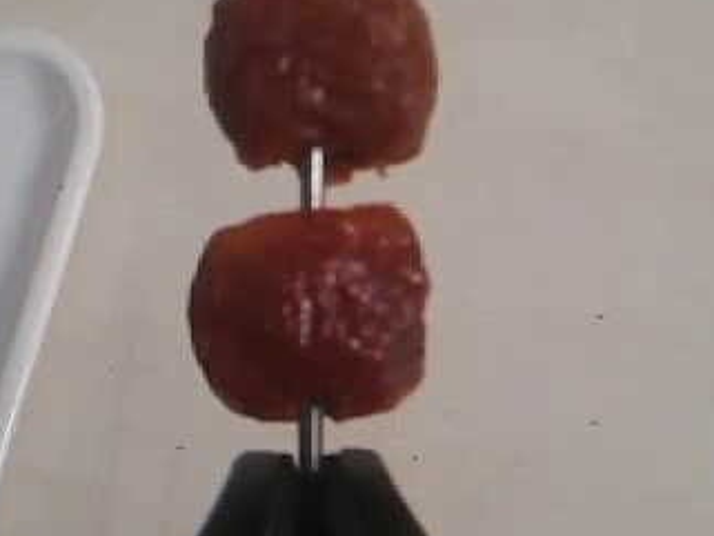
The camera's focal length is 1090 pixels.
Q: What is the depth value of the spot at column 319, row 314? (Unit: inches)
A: roughly 4.0 in
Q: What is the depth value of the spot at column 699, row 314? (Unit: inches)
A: roughly 9.5 in
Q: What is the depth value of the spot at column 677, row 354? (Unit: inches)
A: roughly 9.4 in
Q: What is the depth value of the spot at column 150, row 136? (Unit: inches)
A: roughly 10.9 in
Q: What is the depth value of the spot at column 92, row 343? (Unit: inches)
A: roughly 10.3 in
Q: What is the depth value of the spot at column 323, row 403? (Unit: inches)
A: roughly 4.2 in
